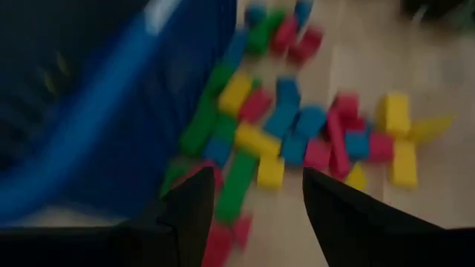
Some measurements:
[request] Ranking the objects by how close they appear to the image's bottom edge, closest first, does the red block located at (256, 104) rank above the yellow brick located at (404, 162)?
A) yes
B) no
[reply] B
[request] Would a coin placed midway between the yellow brick located at (404, 162) and the red block located at (256, 104) be on the right of the red block located at (256, 104) in the photo?
A) no
B) yes
[reply] B
[request] Is the red block located at (256, 104)'s pixel column index in the image lower than the yellow brick located at (404, 162)'s?
A) yes
B) no
[reply] A
